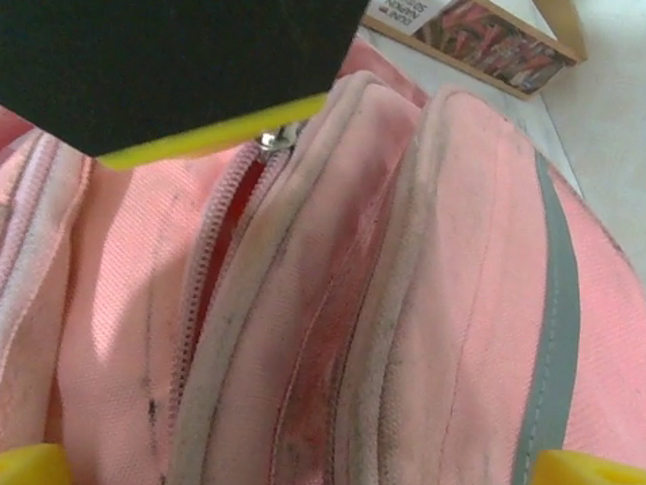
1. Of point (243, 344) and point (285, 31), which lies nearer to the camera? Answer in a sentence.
Between point (243, 344) and point (285, 31), the one that comes first in depth is point (285, 31).
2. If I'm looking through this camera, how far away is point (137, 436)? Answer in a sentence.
The depth of point (137, 436) is 9.6 cm.
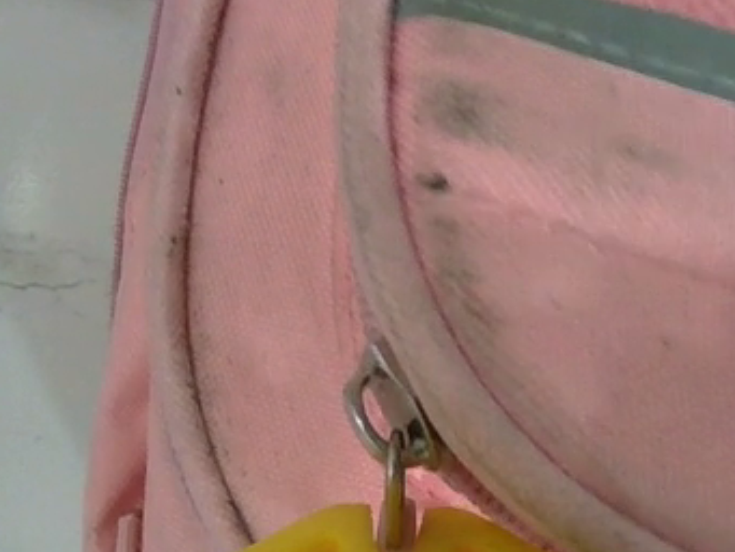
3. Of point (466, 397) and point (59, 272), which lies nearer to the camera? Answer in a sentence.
Between point (466, 397) and point (59, 272), the one that comes first in depth is point (466, 397).
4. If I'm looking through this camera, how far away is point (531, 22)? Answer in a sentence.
The depth of point (531, 22) is 10.4 cm.
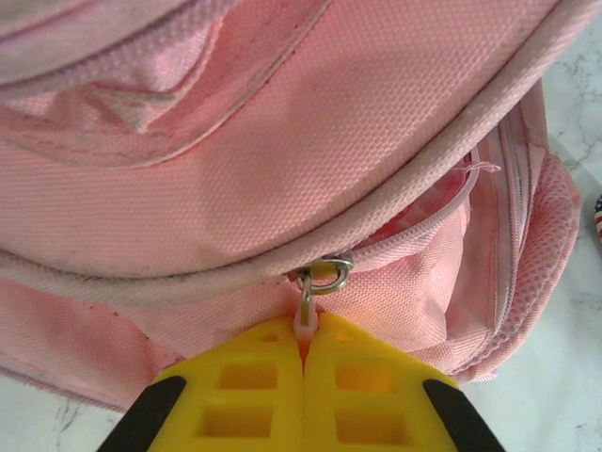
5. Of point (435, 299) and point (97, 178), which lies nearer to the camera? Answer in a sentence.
Between point (435, 299) and point (97, 178), the one that comes first in depth is point (97, 178).
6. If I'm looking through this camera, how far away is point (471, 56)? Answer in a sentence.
The depth of point (471, 56) is 6.3 cm.
